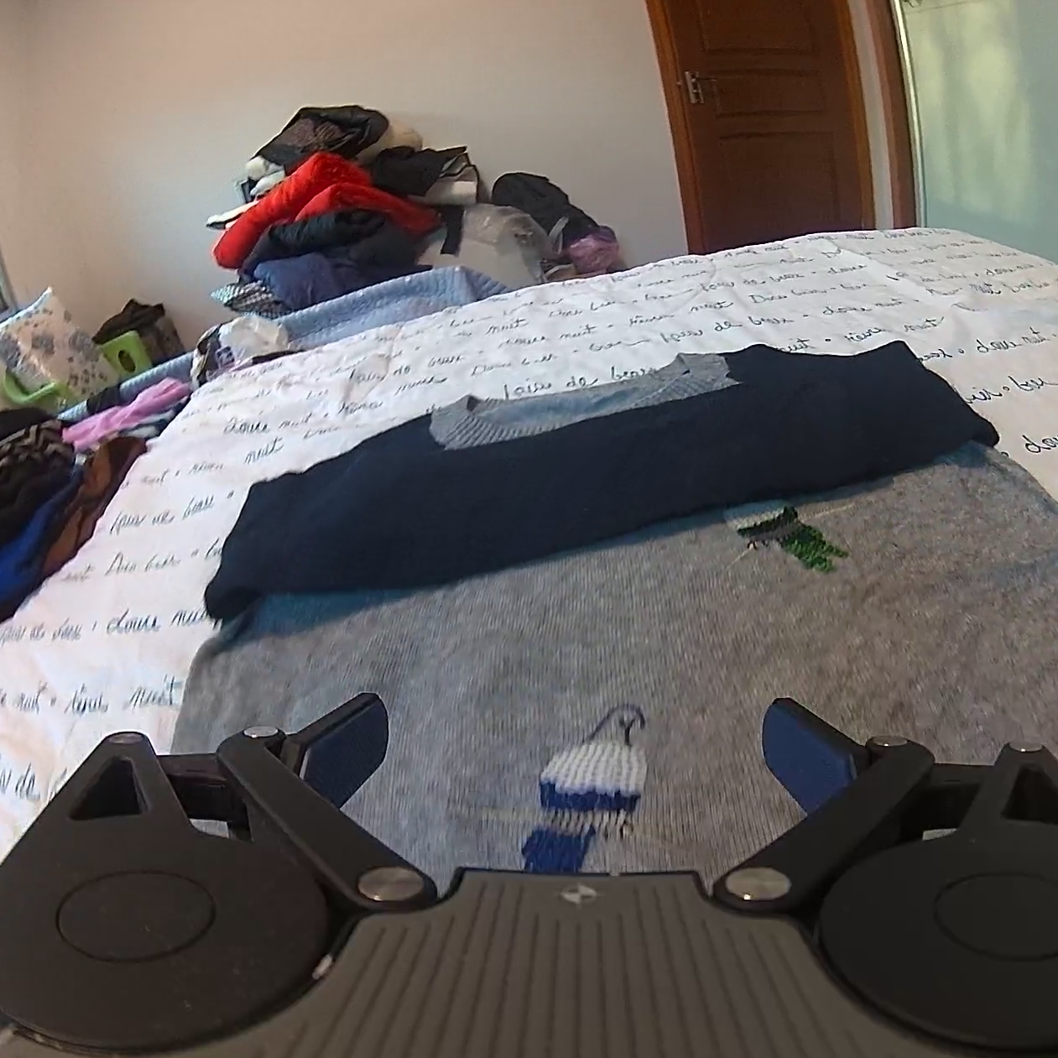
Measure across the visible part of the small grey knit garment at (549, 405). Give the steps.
Real size ≈ 20.9 cm
Edges: (429, 429), (727, 371)
Size in the image = √((727 - 429)² + (429 - 371)²) = 304 px
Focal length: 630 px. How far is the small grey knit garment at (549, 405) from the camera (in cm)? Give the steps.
Distance = focal length × real size / size in the image = 630 × 20.9 / 304 = 43.3 cm
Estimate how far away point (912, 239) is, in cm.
67.4
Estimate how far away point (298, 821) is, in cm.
6.6
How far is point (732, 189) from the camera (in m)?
2.187
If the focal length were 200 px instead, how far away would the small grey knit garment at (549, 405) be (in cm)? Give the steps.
Distance = focal length × real size / size in the image = 200 × 20.9 / 304 = 13.8 cm
